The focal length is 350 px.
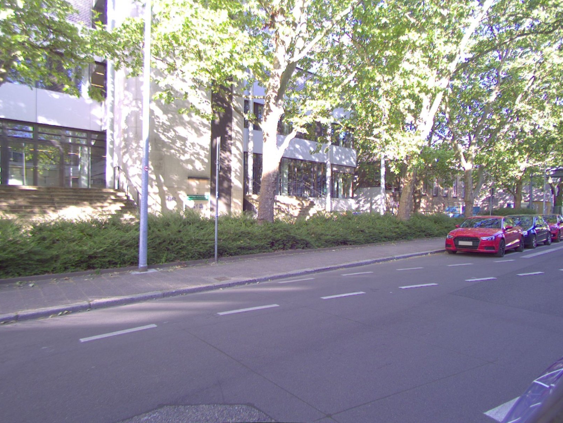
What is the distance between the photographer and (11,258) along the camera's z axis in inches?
252

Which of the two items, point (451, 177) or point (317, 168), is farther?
point (451, 177)

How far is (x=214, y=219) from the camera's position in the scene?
11339 millimetres

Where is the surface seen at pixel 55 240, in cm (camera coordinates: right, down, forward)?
(-516, 63, 774)

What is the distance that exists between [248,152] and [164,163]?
19.9ft

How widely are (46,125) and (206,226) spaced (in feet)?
43.0

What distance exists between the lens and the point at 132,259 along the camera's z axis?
7961 mm

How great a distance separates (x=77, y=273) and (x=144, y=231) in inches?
60.7

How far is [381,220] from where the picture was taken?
16729 mm

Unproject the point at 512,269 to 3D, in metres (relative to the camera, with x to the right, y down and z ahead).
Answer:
(5.92, 1.44, 9.31)

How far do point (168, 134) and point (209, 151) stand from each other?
238 centimetres

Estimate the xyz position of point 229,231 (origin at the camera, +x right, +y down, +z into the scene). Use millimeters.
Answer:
(-1562, 562, 10412)

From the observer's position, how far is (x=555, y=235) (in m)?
19.1

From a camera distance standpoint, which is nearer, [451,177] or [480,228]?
[480,228]

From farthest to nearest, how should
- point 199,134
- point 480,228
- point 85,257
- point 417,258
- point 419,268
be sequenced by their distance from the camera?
point 199,134
point 480,228
point 417,258
point 419,268
point 85,257

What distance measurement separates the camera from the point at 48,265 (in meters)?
6.93

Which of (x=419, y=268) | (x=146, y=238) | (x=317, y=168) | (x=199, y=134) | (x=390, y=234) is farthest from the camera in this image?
(x=317, y=168)

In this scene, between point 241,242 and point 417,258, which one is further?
point 417,258

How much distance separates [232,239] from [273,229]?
1.60 meters

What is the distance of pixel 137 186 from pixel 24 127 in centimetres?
1062

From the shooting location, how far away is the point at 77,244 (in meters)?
7.51

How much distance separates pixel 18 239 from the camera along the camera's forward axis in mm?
6870

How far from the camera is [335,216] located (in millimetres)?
15029
